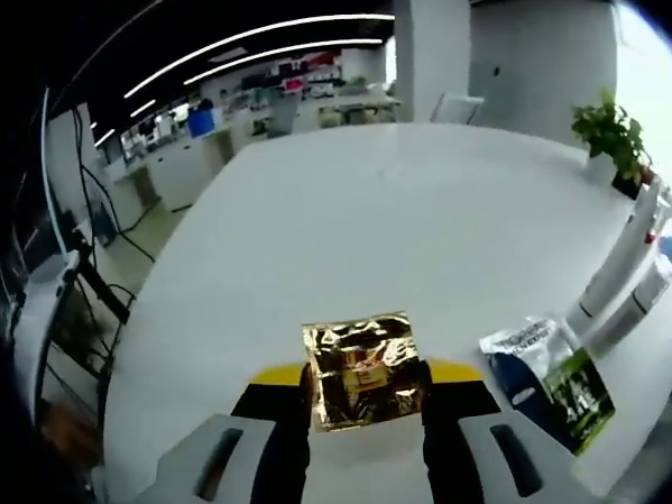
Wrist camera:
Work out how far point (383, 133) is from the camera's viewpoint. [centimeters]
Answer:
About 75.1 centimeters
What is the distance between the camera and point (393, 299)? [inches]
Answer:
About 9.0 inches
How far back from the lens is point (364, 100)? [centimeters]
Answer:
About 210.2 centimeters
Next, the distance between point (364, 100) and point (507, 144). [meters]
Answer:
About 1.889 meters
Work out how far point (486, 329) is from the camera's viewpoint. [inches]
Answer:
About 7.2 inches
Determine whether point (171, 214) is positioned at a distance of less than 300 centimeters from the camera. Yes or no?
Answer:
Yes
